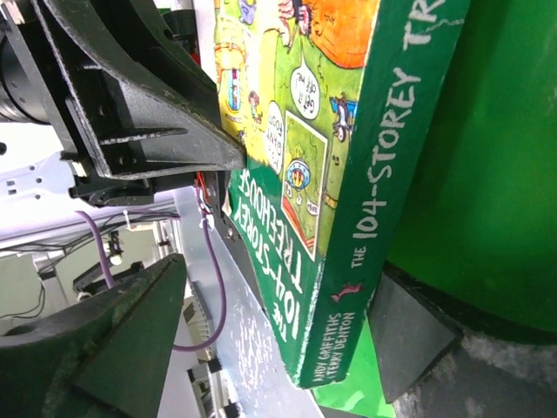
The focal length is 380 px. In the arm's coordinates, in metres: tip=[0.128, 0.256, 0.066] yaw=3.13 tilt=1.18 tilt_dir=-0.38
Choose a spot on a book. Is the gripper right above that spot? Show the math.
Book: pixel (333, 65)
Spot straight below the gripper: (278, 257)
Offset right in the picture ~ 0.024 m
Offset up in the picture ~ 0.075 m
Picture right, in the arm's axes = (cos(yaw), sin(yaw)) = (cos(3.13), sin(3.13)) = (-1.000, 0.012)
Picture up, in the arm's axes = (-sin(yaw), cos(yaw)) = (-0.012, -1.000)
Move = offset right * picture right + offset up * picture up = 0.024 * (-1.000, 0.012) + 0.075 * (-0.012, -1.000) = (-0.025, -0.075) m
Goal = tip + move = (0.128, 0.256) + (-0.025, -0.075) = (0.103, 0.181) m
Length of the move = sqrt((-0.025)**2 + (-0.075)**2) = 0.079 m
Lined up (within 0.02 m)? 0.079 >= 0.02, so no
